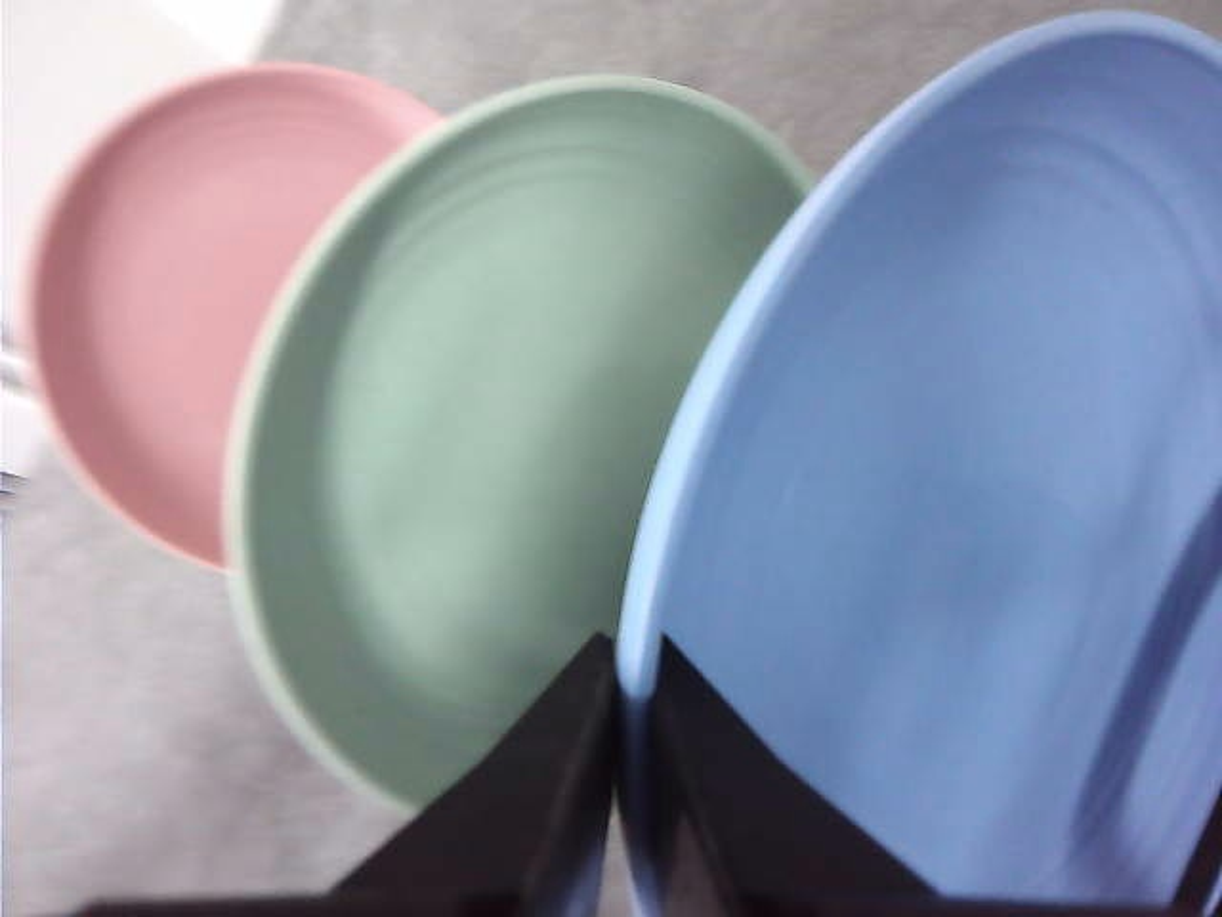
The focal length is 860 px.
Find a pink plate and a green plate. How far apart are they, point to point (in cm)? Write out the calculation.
Pink plate: pixel (176, 230), depth ≈ 32.6 cm
Green plate: pixel (482, 344), depth ≈ 21.3 cm
Difference in the image plane ≈ 14.5 cm
Depth difference = 32.6 − 21.3 = 11.3 cm
Distance = √(difference in the image plane² + depth difference²) = √(14.5² + 11.3²) = 18.4 cm
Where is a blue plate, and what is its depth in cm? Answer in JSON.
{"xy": [930, 533], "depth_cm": 16.3}
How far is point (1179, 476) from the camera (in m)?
0.195
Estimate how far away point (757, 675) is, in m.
0.143
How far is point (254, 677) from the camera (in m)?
0.465
